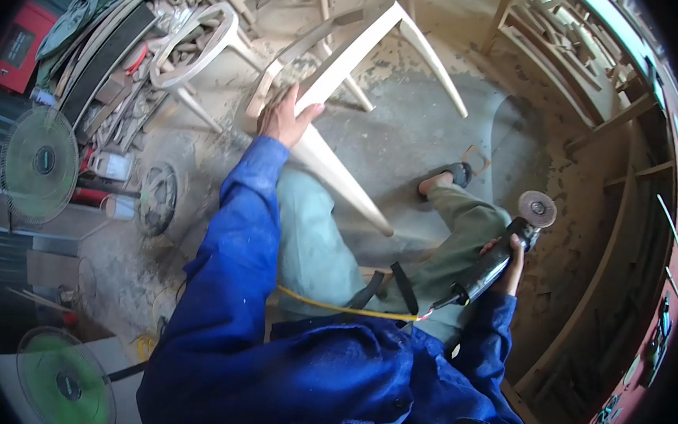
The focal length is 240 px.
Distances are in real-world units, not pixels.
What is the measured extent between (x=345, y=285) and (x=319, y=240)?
0.105m

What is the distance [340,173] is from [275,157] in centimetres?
19.5

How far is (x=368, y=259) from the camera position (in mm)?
982

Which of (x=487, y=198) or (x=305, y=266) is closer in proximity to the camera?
(x=305, y=266)

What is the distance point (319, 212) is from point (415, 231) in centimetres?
55.2

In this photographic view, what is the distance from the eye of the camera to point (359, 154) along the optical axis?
100.4 cm

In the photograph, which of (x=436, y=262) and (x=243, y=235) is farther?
(x=436, y=262)

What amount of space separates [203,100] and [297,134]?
1.309 m

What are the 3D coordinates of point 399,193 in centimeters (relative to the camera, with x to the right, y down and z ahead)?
(24.6, -7.7, 96.9)

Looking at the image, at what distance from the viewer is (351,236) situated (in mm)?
993

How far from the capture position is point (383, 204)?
0.976m

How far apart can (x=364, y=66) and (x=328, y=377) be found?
1.248m

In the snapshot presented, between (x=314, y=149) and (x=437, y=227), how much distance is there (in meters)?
0.658

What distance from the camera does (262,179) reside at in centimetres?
34.8

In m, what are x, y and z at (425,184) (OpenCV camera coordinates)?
(0.327, -0.103, 0.870)

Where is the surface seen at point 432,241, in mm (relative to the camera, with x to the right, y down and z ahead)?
(378, 118, 918)

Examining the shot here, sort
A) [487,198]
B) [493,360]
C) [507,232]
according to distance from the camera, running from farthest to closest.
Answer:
[487,198]
[507,232]
[493,360]

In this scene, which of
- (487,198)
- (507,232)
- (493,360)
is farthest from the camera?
(487,198)

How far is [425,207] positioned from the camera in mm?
936

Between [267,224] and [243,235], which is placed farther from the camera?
[267,224]

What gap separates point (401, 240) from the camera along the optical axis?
944 millimetres

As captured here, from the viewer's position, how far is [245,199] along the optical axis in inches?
13.24

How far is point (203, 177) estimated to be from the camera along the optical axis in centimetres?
112.7
